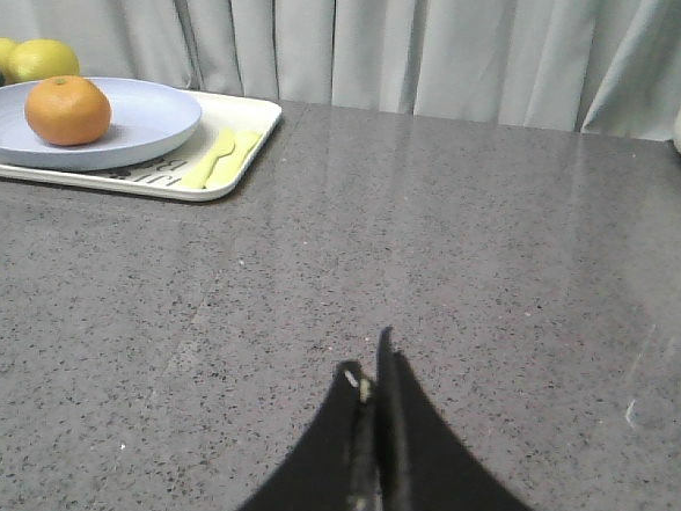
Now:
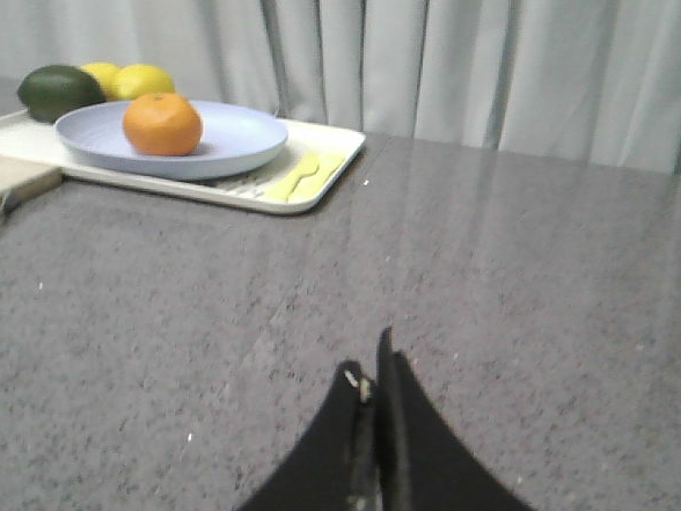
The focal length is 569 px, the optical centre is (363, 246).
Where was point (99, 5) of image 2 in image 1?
out of view
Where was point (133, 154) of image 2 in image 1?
[39, 145]
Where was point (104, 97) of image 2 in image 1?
[3, 77]
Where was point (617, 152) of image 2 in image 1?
[523, 112]
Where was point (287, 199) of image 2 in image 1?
[204, 186]
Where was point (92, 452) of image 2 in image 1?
[29, 472]
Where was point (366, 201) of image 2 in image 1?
[284, 180]
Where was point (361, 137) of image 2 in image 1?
[278, 108]
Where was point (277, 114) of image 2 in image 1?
[190, 84]
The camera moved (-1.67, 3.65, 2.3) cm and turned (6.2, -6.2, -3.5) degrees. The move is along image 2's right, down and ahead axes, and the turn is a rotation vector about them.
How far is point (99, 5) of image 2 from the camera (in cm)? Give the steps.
In image 1: out of view, so can't triangulate
Estimated depth ≈ 77.5 cm
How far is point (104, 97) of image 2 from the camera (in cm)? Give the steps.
In image 1: (3, 77)
Lens distortion: small
With the camera's turn undone = (3, 77) rotated by (-6.2, 6.2, 3.5) degrees = (100, 132)
Disparity in y = 132 - 97 = 35 px
Pixels from centre = 132 - 246 = -114 px
Depth = (focal length × move down - pixels from centre × move ahead) / disparity = (569 × 3.65 - (-114) × 2.3) / 35 = (2076.85 - (-262.2)) / 35 = 2339.05 / 35 = 66.8 cm
